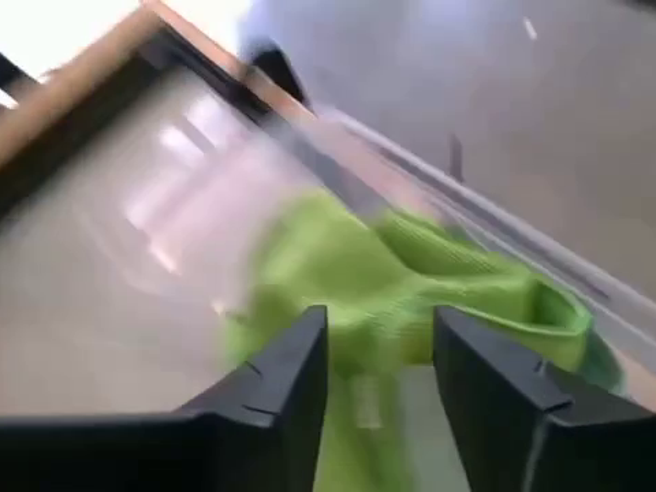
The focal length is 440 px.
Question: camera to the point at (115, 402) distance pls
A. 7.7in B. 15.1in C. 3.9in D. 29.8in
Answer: B.

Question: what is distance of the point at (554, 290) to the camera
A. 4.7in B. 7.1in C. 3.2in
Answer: B.

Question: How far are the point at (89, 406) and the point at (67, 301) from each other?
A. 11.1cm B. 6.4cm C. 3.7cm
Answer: A.

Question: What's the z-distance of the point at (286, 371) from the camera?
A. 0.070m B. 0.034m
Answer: A.

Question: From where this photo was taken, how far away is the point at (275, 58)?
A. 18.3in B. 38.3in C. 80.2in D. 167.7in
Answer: A.

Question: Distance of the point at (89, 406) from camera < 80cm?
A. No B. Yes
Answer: B.

